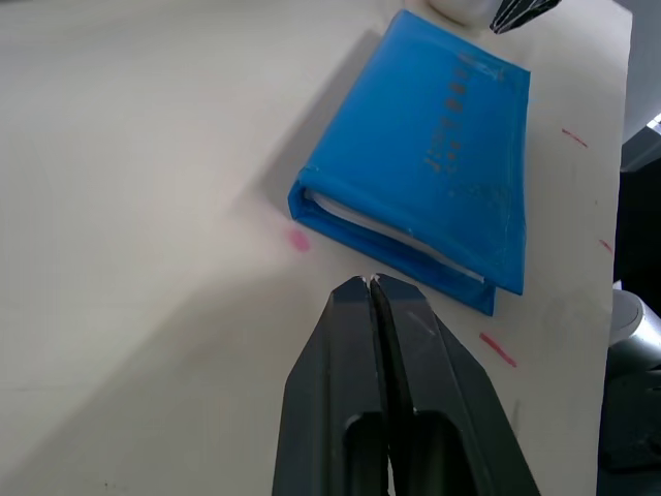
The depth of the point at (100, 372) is 4 inches.
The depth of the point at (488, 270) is 5 inches.
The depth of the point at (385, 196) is 5 inches.
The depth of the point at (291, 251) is 6 inches.
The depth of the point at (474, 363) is 3 inches.
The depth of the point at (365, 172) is 6 inches.
